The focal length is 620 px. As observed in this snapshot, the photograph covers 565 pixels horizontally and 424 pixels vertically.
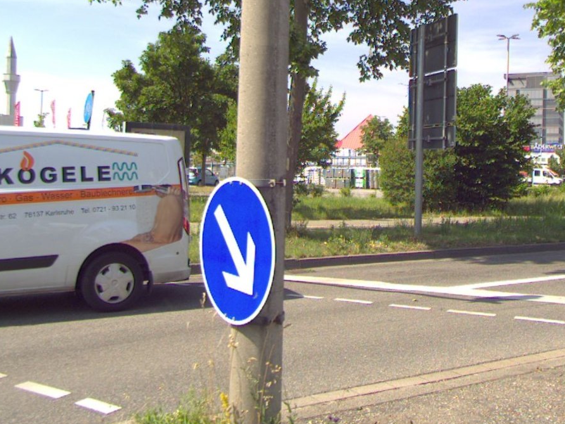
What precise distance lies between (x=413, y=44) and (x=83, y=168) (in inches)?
380

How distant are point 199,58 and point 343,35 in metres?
10.7

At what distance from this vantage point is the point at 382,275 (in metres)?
8.76

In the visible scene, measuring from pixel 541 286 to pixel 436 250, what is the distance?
4.36 m

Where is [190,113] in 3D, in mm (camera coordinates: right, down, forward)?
(-3752, -3938, 25755)

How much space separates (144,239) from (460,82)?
21245mm

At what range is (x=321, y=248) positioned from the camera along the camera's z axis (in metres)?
11.2

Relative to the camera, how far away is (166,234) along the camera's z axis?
282 inches

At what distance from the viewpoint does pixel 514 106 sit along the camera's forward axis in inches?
965

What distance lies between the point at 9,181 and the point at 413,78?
10122 millimetres

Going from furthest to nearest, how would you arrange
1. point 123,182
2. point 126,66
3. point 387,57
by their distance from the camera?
1. point 126,66
2. point 387,57
3. point 123,182

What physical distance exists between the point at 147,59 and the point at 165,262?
783 inches

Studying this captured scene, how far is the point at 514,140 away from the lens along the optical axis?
80.6 feet

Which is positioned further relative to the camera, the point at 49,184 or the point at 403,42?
the point at 403,42

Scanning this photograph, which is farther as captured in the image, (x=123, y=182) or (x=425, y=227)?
(x=425, y=227)

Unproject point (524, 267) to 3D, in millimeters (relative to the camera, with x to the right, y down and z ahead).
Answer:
(3841, 832, 9782)

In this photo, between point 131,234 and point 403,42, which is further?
point 403,42

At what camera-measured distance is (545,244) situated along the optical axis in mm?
13255

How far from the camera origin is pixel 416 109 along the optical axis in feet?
47.4

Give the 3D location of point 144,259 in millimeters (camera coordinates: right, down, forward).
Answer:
(-1534, 500, 7083)

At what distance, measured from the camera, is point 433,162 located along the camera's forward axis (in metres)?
23.4

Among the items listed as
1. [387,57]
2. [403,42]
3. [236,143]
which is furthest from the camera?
[236,143]

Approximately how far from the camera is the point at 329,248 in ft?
36.8
